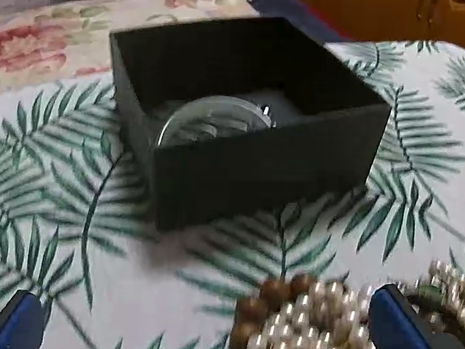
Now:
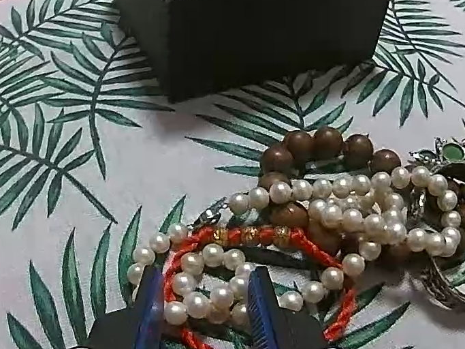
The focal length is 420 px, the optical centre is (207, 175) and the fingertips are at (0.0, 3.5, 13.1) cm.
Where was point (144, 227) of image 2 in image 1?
out of view
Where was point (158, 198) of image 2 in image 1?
[138, 334]
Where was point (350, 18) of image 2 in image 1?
[341, 151]
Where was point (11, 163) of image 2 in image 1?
[7, 280]
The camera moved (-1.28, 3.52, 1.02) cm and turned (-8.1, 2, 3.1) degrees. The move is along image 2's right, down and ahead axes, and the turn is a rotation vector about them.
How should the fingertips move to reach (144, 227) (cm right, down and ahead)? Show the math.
Same point in image 1: out of view, so can't triangulate
Depth ≈ 15.3 cm
Right of the camera = (x − centre x) × depth ÷ focal length = (144 − 207) × 15.3 ÷ 420 = -2.3 cm
Down from the camera = (y − centre y) × depth ÷ focal length = (227 − 175) × 15.3 ÷ 420 = 1.9 cm
Offset = (right, down, depth) − fingertips = (-2.3, 1.9, 15.3) − (0.0, 3.5, 13.1) = (-2.3, -1.6, 2.2) cm
Between the fingers? no
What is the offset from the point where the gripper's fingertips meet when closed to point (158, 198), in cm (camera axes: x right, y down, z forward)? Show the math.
Same point in image 1: (138, 334)
Lens distortion: too large to triangulate
Depth ≈ 16.1 cm
Right of the camera = (x − centre x) × depth ÷ focal length = (158 − 207) × 16.1 ÷ 420 = -1.9 cm
Down from the camera = (y − centre y) × depth ÷ focal length = (198 − 175) × 16.1 ÷ 420 = 0.9 cm
Offset = (right, down, depth) − fingertips = (-1.9, 0.9, 16.1) − (0.0, 3.5, 13.1) = (-1.9, -2.6, 3.0) cm
Between the fingers? no
